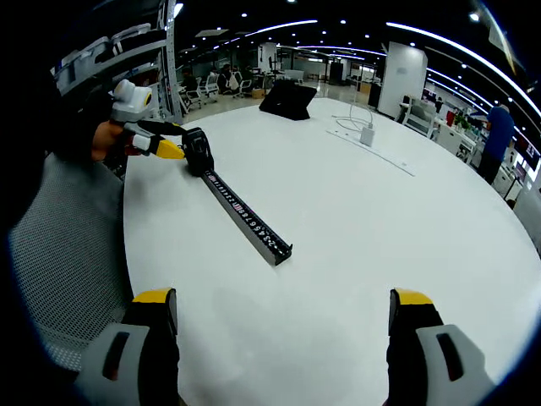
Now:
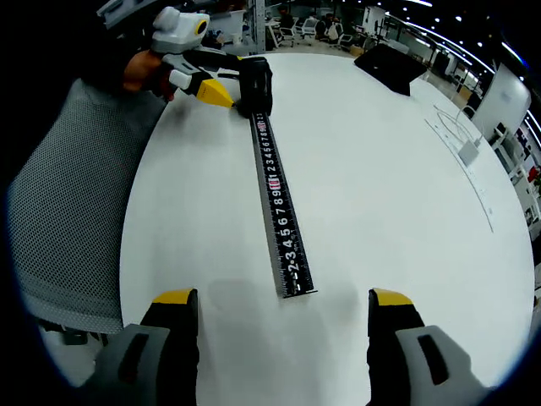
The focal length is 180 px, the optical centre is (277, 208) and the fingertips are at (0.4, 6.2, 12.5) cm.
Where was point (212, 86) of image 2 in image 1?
[168, 144]
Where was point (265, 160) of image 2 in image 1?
[225, 196]
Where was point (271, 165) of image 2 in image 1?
[230, 198]
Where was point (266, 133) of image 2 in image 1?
[217, 181]
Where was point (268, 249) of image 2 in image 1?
[255, 248]
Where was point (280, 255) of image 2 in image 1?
[264, 244]
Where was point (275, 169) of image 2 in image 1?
[234, 199]
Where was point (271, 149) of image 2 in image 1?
[226, 189]
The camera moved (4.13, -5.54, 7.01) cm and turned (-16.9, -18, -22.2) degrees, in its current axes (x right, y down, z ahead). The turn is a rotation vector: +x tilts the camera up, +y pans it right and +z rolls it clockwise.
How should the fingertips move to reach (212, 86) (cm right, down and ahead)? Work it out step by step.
Match in image 1: (168, 144)
Lens distortion: noticeable, but triangulation still works here
Corrected for the turn = (168, 144) rotated by (16.9, 18, 22.2) degrees = (264, 57)
Shift in x = 264 - 212 = 52 px
Pixels from centre = 264 - 277 = -13 px
Depth = (focal length · move right - pixels from centre · move ahead) / shift = (180 · 4.13 - (-13) · 7.01) / 52 = (743.4 - (-91.13)) / 52 = 834.53 / 52 = 16.0 cm
Right of the camera ≈ -7.4 cm
Down from the camera ≈ -13.8 cm
Offset = (right, down, depth) - fingertips = (-7.4, -13.8, 16.0) - (0.4, 6.2, 12.5) = (-7.8, -20.0, 3.5) cm
Would closing now pinch that exact spot? no
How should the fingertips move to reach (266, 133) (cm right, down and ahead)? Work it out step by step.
Match in image 1: (217, 181)
Lens distortion: too large to triangulate
Depth by eye ≈ 20.9 cm
Right of the camera ≈ -1.4 cm
Down from the camera ≈ -9.3 cm
Offset = (right, down, depth) - fingertips = (-1.4, -9.3, 20.9) - (0.4, 6.2, 12.5) = (-1.8, -15.5, 8.4) cm
Would closing now pinch that exact spot? no
